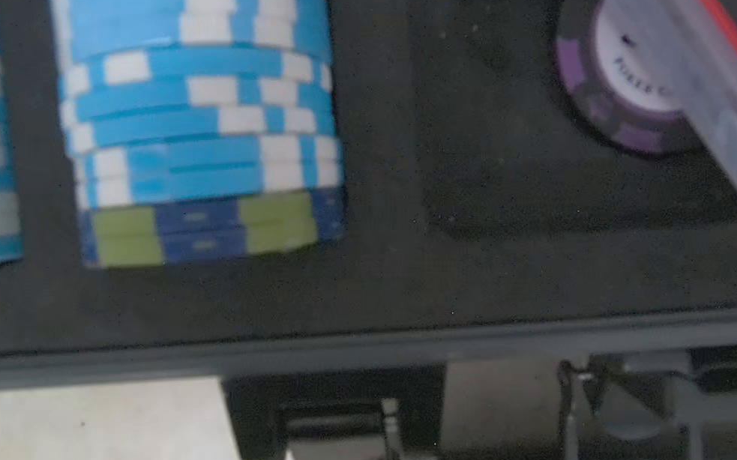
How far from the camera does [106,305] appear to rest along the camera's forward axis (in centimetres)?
8.2

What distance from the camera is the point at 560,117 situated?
92mm

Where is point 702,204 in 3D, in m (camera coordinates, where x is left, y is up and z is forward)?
(-0.058, 0.004, 0.090)

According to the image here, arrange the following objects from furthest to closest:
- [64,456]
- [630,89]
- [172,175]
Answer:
1. [64,456]
2. [630,89]
3. [172,175]

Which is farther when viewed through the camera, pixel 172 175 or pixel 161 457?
pixel 161 457

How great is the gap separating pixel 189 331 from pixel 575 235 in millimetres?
63

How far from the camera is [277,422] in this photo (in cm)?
8.9

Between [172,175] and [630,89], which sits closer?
[172,175]

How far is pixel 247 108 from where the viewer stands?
0.067 meters

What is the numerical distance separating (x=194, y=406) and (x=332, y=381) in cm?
6.8

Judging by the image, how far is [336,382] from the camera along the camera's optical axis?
86 millimetres

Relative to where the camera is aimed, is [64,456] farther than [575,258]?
Yes

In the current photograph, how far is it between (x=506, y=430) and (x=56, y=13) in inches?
5.14

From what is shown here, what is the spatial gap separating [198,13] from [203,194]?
23 millimetres

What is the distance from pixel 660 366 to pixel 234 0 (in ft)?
0.274

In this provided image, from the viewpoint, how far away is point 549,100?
9.2cm

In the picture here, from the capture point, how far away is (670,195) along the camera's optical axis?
0.092 meters

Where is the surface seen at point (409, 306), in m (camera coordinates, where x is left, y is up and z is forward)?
(-0.006, -0.011, 0.081)

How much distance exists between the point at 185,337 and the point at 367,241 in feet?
0.108

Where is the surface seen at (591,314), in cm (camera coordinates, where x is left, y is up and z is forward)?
(-3.5, -1.2, 8.2)

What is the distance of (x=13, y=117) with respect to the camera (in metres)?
0.080

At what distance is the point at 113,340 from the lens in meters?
0.082

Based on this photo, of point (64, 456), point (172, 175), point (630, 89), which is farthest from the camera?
point (64, 456)
